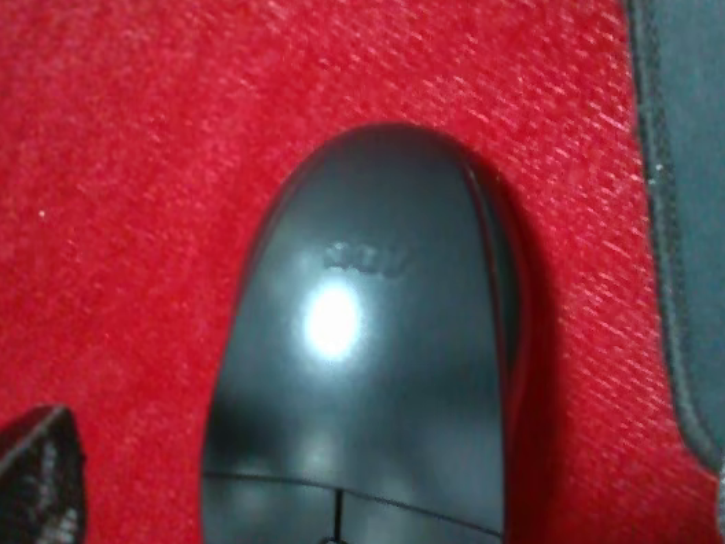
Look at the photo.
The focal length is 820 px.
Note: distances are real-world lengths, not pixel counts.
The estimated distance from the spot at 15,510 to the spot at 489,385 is 71 mm.
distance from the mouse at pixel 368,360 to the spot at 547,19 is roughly 67 mm
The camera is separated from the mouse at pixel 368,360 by 136 mm.
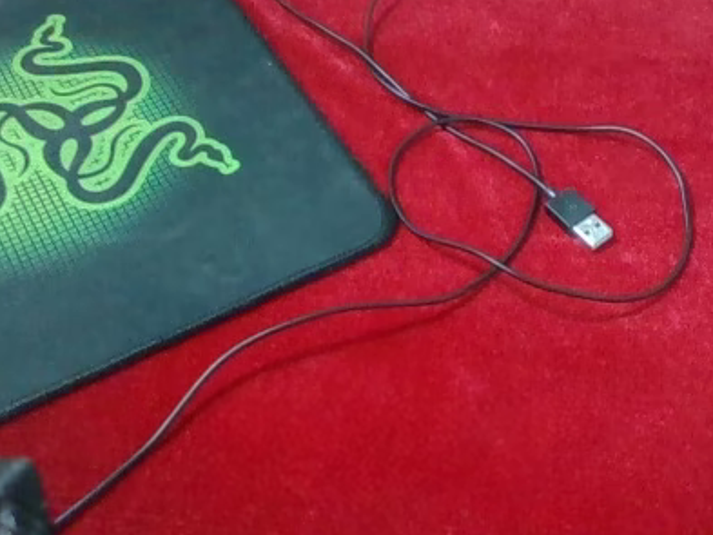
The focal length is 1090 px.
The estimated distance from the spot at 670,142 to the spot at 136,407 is 256 mm.
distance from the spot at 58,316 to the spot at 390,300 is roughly 134 mm
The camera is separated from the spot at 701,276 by 434 mm.
